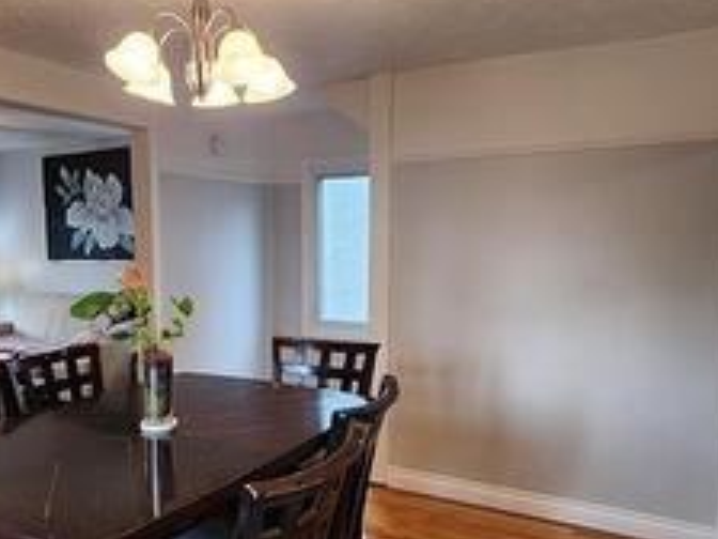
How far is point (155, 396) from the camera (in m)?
1.94
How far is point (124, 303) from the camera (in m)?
1.95
